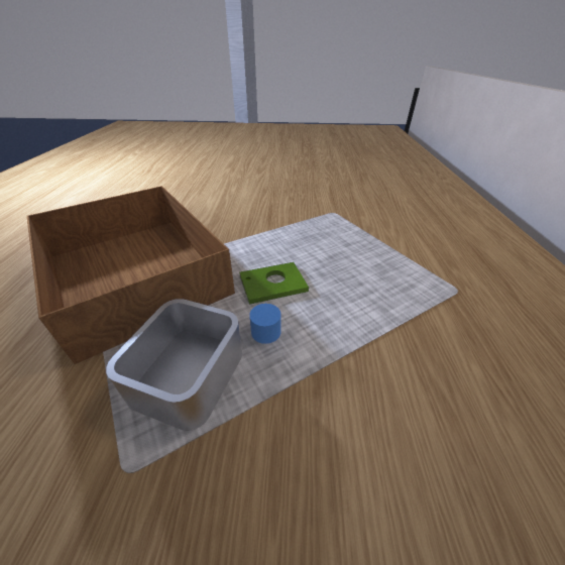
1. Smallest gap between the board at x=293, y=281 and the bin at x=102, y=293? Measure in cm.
1.3
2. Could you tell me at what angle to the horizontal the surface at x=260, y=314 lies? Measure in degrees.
0
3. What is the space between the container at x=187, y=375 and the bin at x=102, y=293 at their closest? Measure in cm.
2.2
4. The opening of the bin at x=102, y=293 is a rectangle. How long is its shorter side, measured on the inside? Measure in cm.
18.8
